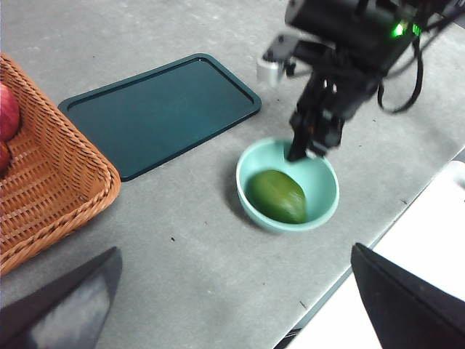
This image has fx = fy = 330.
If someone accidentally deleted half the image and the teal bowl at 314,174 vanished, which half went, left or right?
right
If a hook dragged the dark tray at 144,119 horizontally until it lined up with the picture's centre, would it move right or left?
right
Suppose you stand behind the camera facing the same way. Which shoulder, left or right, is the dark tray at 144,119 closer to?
left
